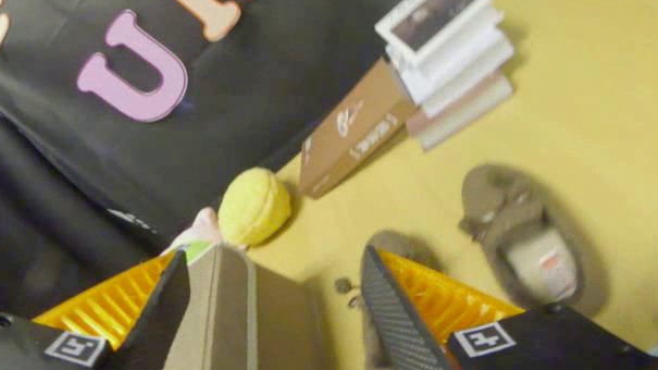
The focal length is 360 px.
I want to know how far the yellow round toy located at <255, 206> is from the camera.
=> 64.2 cm.
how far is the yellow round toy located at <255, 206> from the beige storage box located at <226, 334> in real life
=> 35.7 cm.
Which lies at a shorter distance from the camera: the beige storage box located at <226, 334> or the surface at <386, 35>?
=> The beige storage box located at <226, 334>.
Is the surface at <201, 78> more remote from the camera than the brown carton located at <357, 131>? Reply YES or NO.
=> YES.
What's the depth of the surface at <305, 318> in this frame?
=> 43.8 cm.
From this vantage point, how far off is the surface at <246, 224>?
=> 64.6 cm.
